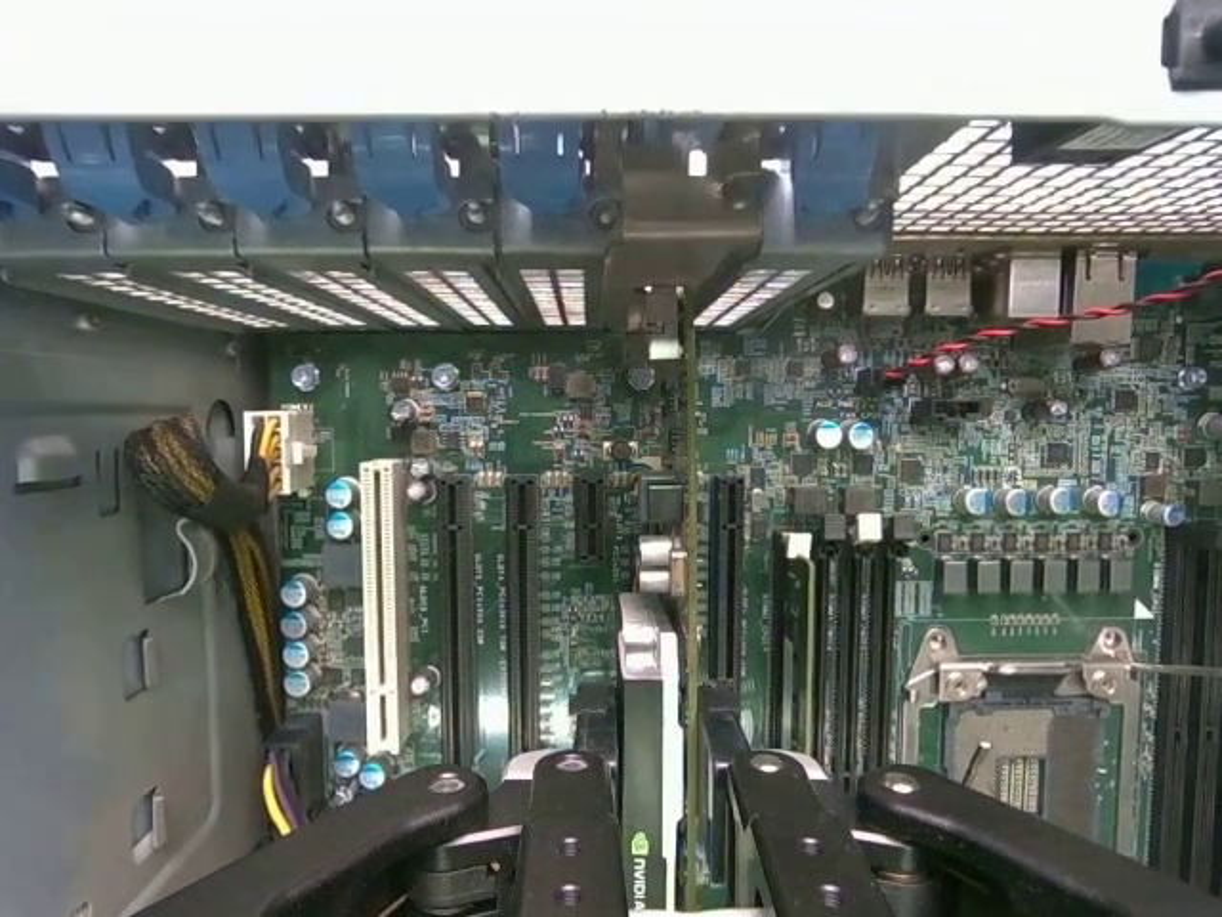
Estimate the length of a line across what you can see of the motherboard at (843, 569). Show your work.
True size ≈ 27.8 cm
Edges: (281, 551), (1168, 580)
Size in pixels = √((1168 - 281)² + (580 - 551)²) = 887 px
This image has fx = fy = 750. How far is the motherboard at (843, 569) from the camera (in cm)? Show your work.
Depth = focal length · true size / size in pixels = 750 · 27.8 / 887 = 23.5 cm
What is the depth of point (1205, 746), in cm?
23.7
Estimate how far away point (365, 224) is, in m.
0.12
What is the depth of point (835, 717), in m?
0.23
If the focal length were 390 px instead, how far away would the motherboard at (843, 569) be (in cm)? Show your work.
Depth = focal length · true size / size in pixels = 390 · 27.8 / 887 = 12.2 cm
